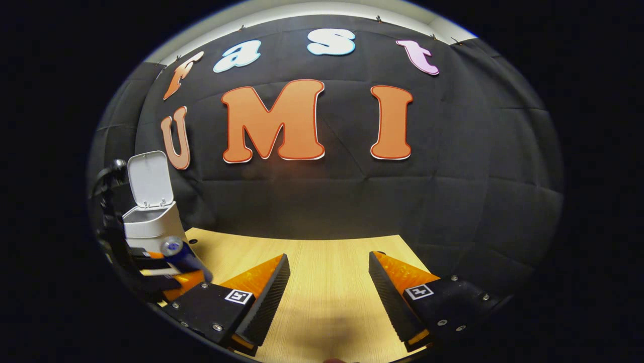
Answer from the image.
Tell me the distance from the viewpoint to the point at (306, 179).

54.0 cm

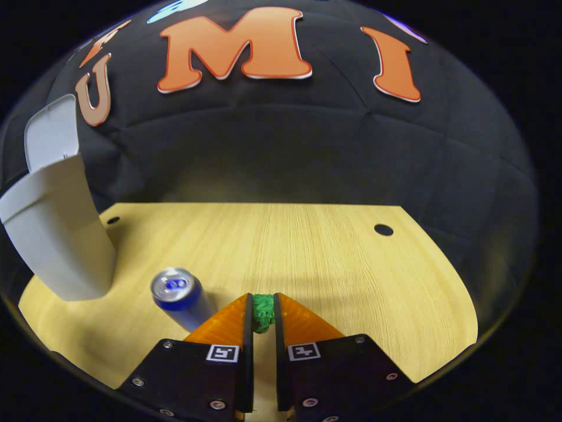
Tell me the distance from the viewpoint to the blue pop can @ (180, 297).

14.5 cm

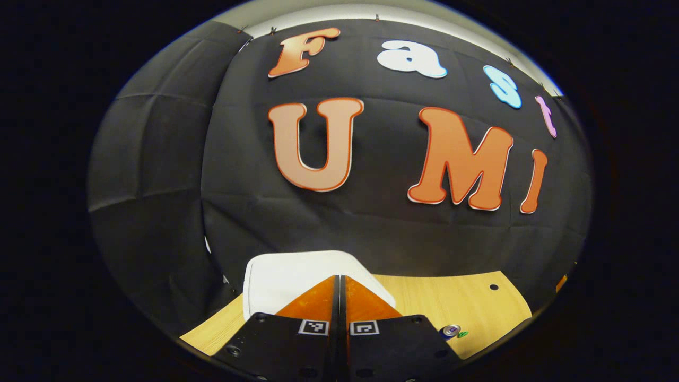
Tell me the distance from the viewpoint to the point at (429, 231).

50.6 cm

